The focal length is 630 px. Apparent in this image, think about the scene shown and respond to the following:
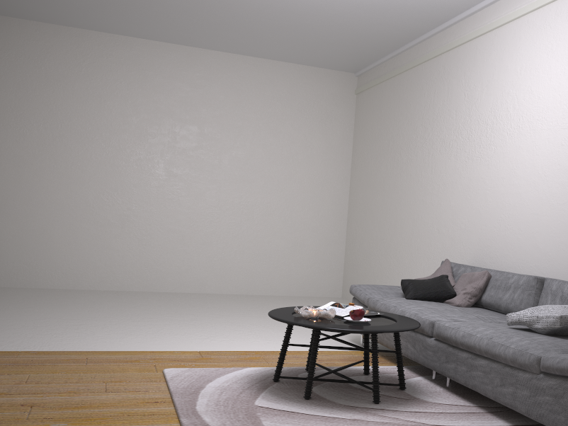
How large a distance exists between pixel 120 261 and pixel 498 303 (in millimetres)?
5122

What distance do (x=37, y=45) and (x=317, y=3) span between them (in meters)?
3.66

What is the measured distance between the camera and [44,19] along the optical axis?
25.5 feet

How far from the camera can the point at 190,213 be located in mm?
8373

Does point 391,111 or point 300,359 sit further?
point 391,111

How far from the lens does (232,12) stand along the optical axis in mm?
6832

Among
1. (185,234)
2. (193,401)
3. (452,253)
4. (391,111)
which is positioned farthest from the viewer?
(185,234)

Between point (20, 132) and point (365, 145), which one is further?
point (365, 145)

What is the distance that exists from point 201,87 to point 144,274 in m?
2.54

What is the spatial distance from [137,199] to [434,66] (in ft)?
13.3

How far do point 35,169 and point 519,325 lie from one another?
6201mm

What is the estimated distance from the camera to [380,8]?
6.27m

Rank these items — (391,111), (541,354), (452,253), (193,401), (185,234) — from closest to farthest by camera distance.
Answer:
(541,354) → (193,401) → (452,253) → (391,111) → (185,234)

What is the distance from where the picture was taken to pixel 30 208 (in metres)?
7.88

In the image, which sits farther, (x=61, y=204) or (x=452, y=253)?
(x=61, y=204)

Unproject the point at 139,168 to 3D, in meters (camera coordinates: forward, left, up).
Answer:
(8.20, 1.83, 0.57)

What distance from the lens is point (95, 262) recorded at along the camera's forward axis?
807cm

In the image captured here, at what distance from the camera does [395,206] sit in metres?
7.41

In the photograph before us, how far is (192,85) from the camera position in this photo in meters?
8.37

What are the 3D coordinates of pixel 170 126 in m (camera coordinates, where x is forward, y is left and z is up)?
(8.30, 1.46, 1.12)

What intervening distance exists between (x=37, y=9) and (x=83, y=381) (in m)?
5.21

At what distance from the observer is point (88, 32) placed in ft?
26.4

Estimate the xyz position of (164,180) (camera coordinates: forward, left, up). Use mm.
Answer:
(8287, 1533, 413)
